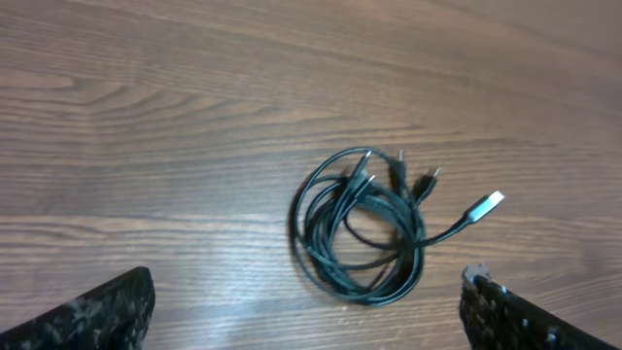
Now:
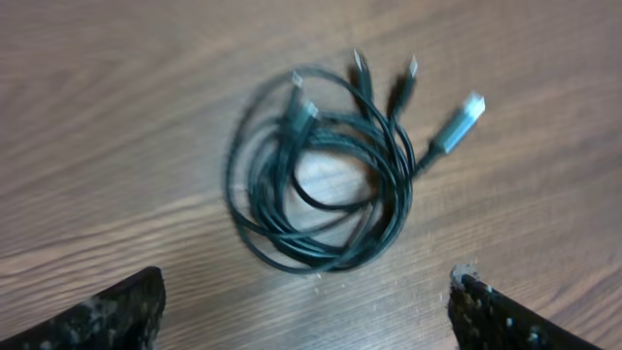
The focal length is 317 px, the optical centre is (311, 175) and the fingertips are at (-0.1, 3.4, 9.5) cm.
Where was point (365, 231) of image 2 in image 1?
[386, 280]
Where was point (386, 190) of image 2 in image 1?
[406, 252]
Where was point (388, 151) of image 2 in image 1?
[412, 224]
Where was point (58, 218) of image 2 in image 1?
[157, 198]
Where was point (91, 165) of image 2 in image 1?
[193, 166]
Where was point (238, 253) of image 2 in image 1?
[287, 270]
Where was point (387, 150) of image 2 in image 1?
[411, 223]
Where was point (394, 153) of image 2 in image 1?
[416, 226]
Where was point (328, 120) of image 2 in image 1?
[373, 189]
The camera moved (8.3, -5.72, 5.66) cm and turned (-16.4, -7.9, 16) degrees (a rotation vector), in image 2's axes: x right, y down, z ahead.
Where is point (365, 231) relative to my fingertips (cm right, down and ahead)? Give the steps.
In image 1: (386, 280)
Lens distortion: small
Corrected for the turn = (386, 280) rotated by (16.4, 7.9, -16) degrees = (444, 159)
Shift in x = 444 - 365 = 79 px
Pixels from centre = 444 - 311 = 133 px
Depth = (focal length * move right - pixels from centre * move ahead) / shift = (317 * 8.3 - 133 * 5.66) / 79 = (2631.1 - 752.78) / 79 = 1878.32 / 79 = 23.8 cm
Right of the camera = (x - centre x) * depth / focal length = (365 - 311) * 23.8 / 317 = 4.1 cm
Down from the camera = (y - centre y) * depth / focal length = (231 - 175) * 23.8 / 317 = 4.2 cm
Offset = (right, down, depth) - fingertips = (4.1, 4.2, 23.8) - (-0.1, 3.4, 9.5) = (4.2, 0.8, 14.3) cm
Between the fingers? no
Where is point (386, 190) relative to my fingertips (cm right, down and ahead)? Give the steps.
In image 1: (406, 252)
Lens distortion: small
Corrected for the turn = (406, 252) rotated by (16.4, 7.9, -16) degrees = (460, 126)
Shift in x = 460 - 386 = 74 px
Pixels from centre = 460 - 311 = 149 px
Depth = (focal length * move right - pixels from centre * move ahead) / shift = (317 * 8.3 - 149 * 5.66) / 74 = (2631.1 - 843.34) / 74 = 1787.76 / 74 = 24.2 cm
Right of the camera = (x - centre x) * depth / focal length = (386 - 311) * 24.2 / 317 = 5.7 cm
Down from the camera = (y - centre y) * depth / focal length = (190 - 175) * 24.2 / 317 = 1.1 cm
Offset = (right, down, depth) - fingertips = (5.7, 1.1, 24.2) - (-0.1, 3.4, 9.5) = (5.8, -2.3, 14.7) cm
Between the fingers? no
